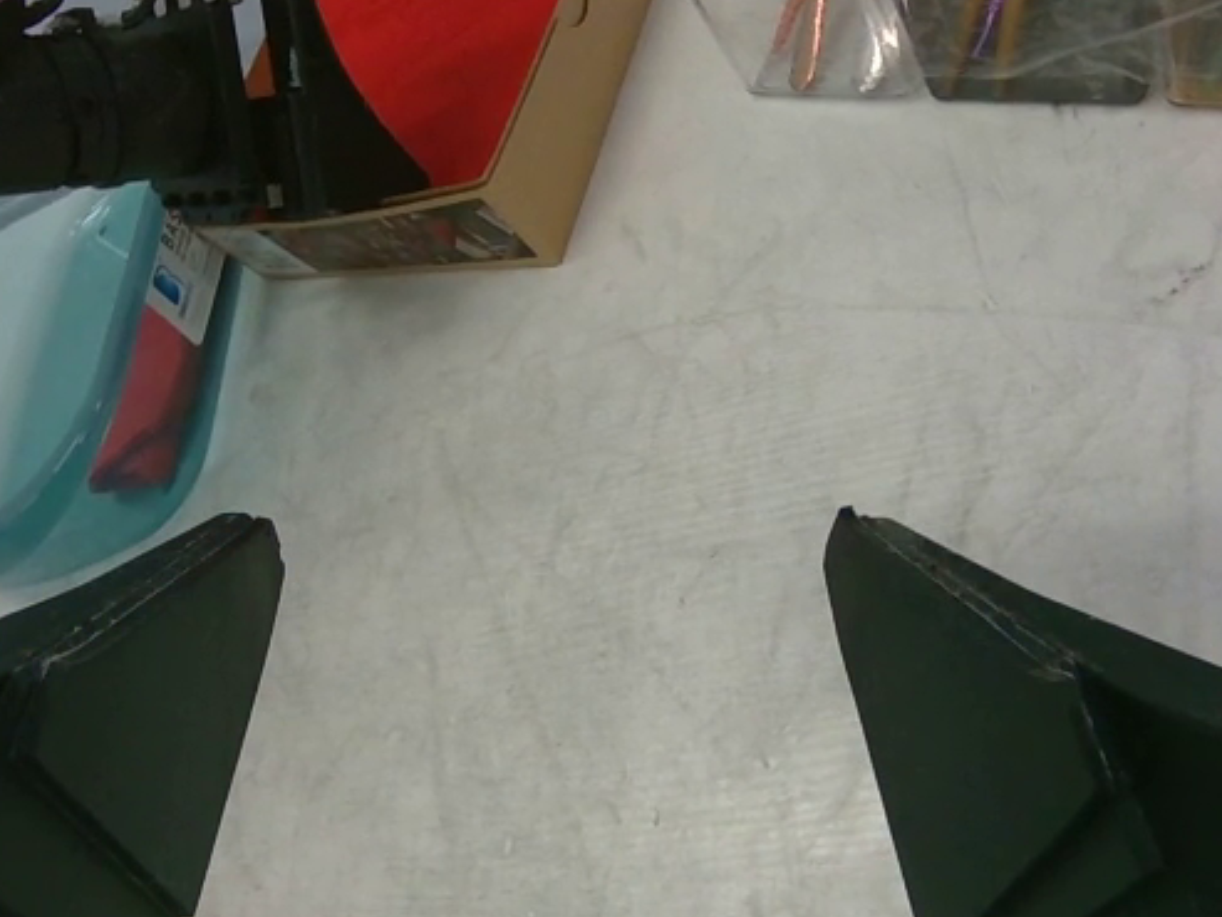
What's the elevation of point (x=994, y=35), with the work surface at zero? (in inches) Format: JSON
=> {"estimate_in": 1.4}
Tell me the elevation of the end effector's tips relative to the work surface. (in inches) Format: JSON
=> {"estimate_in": 7.0}
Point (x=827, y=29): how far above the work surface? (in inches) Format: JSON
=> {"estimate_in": 1.6}
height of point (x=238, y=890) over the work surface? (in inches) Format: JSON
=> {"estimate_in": 0.0}
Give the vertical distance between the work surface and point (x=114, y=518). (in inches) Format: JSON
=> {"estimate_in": 1.0}
